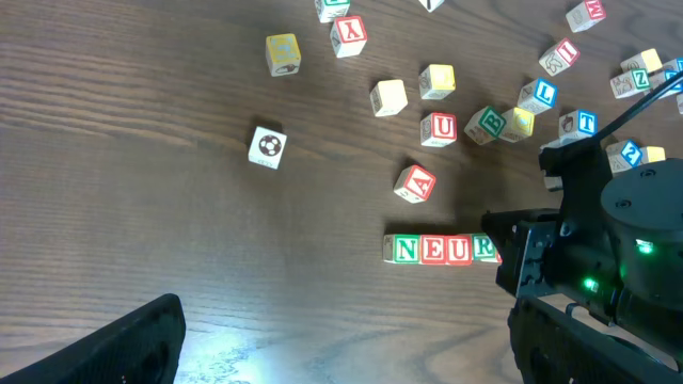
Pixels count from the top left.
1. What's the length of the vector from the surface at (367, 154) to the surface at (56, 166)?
Approximately 30.4 centimetres.
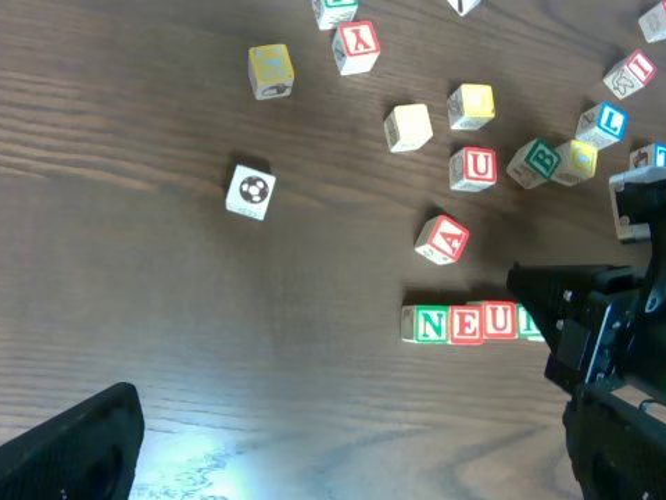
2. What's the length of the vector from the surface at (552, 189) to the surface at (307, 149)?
Approximately 24.3 centimetres.
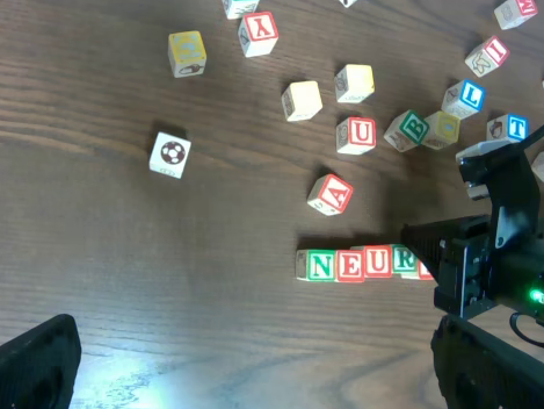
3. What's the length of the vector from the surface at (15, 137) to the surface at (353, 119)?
Approximately 32.3 centimetres.
